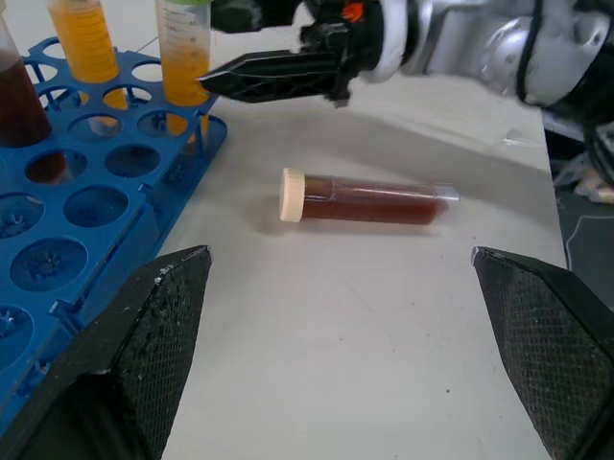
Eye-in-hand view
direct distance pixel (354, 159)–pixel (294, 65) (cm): 10.7
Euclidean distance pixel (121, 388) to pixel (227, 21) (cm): 22.6
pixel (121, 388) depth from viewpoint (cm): 5.7
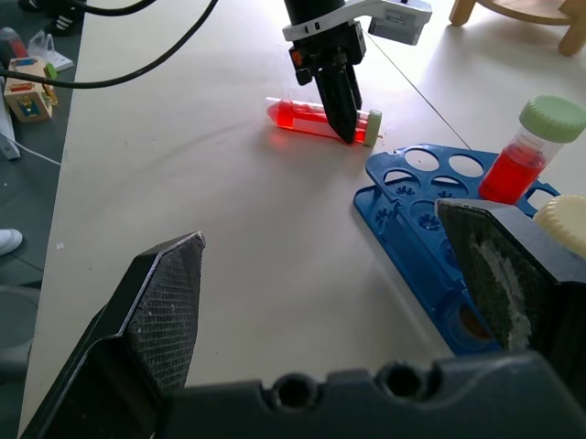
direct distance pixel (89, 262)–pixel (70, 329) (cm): 4.6
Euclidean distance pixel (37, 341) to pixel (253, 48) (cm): 38.8
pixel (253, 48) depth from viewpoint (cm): 45.0
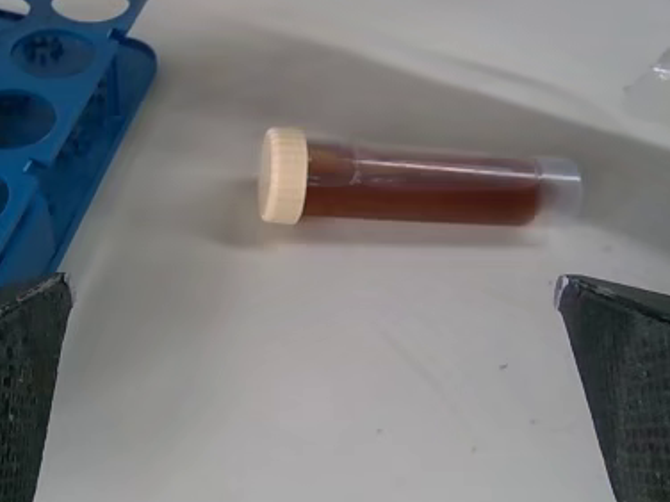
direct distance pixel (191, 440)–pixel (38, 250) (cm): 7.5
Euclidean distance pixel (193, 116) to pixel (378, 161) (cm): 8.7
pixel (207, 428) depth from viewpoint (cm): 20.4
